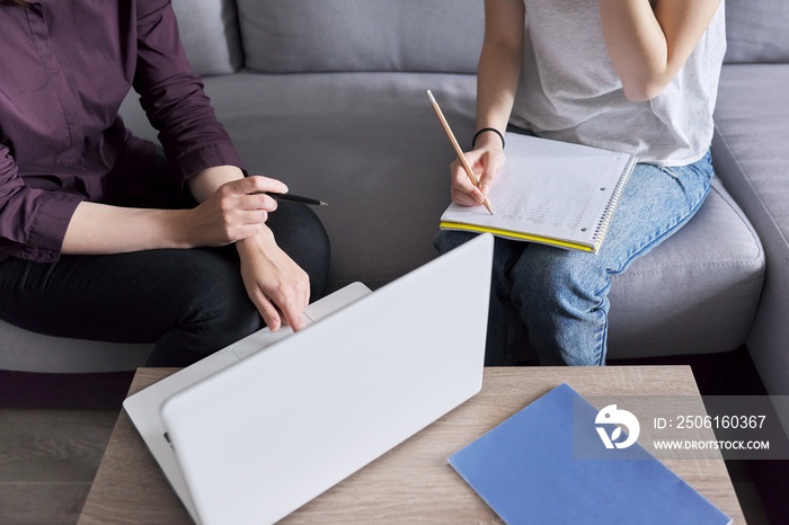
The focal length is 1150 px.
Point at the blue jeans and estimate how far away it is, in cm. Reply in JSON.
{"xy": [578, 275], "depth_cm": 136.4}
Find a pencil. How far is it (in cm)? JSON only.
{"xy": [457, 147], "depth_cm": 132.8}
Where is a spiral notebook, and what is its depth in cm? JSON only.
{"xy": [549, 194], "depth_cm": 140.0}
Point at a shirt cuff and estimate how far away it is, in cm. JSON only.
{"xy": [50, 227], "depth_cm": 133.1}
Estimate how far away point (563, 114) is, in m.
1.52
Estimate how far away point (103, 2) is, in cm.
139.0
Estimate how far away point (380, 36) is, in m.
1.86
